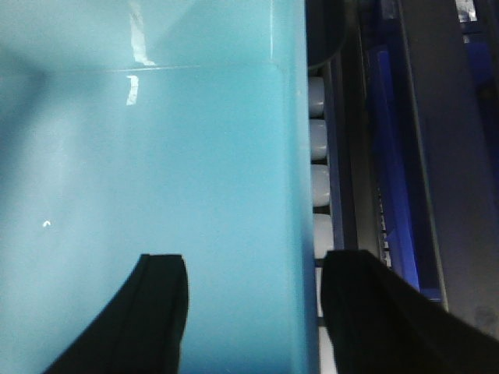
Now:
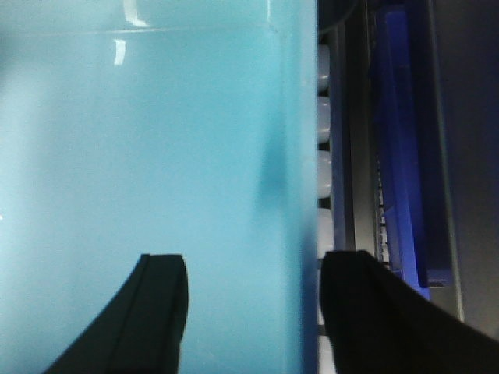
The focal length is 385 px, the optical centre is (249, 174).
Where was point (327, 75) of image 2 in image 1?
[322, 102]
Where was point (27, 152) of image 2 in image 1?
[64, 167]
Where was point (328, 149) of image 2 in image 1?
[326, 163]
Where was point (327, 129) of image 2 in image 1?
[324, 147]
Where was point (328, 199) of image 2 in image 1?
[328, 206]
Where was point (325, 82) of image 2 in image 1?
[321, 108]
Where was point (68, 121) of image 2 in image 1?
[99, 140]
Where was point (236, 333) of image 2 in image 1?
[245, 324]
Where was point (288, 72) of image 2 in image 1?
[287, 98]
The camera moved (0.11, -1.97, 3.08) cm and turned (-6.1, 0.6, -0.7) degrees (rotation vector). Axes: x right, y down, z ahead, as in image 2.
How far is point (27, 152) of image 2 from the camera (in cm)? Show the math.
Same point in image 1: (64, 167)
Lens distortion: small
With the camera's turn undone = (64, 167) rotated by (6.1, -0.6, 0.7) degrees = (58, 123)
Disparity in x = 58 − 27 = 31 px
Pixels from centre = 58 − 249 = -191 px
Depth = (focal length × move right − pixels from centre × move ahead) ÷ disparity = (385 × 0.11 − (-191) × 3.08) ÷ 31 = (42.35 − (-588.28)) ÷ 31 = 630.63 ÷ 31 = 20.3 cm
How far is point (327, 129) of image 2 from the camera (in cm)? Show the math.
Same point in image 1: (324, 147)
Lens distortion: small
With the camera's turn undone = (324, 147) rotated by (6.1, -0.6, 0.7) degrees = (321, 106)
Disparity in y = 106 − 129 = -23 px
Pixels from centre = 106 − 174 = -68 px
Depth = (focal length × move down − pixels from centre × move ahead) ÷ disparity = (385 × (-1.97) − (-68) × 3.08) ÷ (-23) = (-758.45 − (-209.44)) ÷ (-23) = -549.01 ÷ (-23) = 23.9 cm
